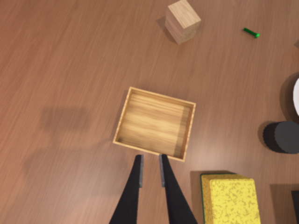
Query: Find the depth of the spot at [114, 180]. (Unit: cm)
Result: Roughly 23.6 cm.
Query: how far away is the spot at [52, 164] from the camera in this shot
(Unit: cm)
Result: Roughly 23.9 cm.
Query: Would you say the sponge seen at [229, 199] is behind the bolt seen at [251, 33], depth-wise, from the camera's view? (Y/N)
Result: N.
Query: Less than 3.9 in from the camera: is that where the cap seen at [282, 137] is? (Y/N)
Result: N.
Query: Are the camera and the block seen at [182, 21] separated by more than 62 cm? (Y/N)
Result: N.
